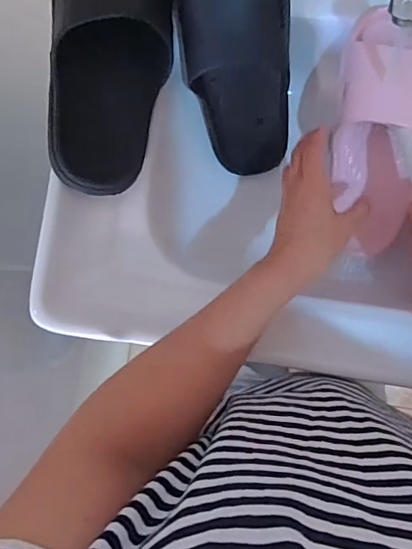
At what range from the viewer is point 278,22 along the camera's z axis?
46.6 centimetres

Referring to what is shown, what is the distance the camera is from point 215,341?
37.4cm

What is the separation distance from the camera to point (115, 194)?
0.497 metres

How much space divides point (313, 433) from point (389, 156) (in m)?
0.313

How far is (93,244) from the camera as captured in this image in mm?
501

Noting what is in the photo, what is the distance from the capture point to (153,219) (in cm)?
52.1

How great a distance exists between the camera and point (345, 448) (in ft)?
1.011

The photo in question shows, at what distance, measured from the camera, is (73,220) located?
0.496 m

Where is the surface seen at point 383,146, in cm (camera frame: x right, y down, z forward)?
(19.3, -14.0, 49.2)

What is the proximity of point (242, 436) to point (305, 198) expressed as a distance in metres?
0.206

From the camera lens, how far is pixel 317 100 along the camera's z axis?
58.4 cm

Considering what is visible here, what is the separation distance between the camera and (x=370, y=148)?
49.8 centimetres

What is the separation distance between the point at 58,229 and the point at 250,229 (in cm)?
23.2

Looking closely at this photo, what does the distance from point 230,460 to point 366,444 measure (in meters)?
0.092

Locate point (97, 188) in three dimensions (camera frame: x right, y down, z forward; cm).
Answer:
(-10.5, -8.8, 48.0)

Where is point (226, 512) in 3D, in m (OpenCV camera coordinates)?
(0.011, 0.110, 0.236)
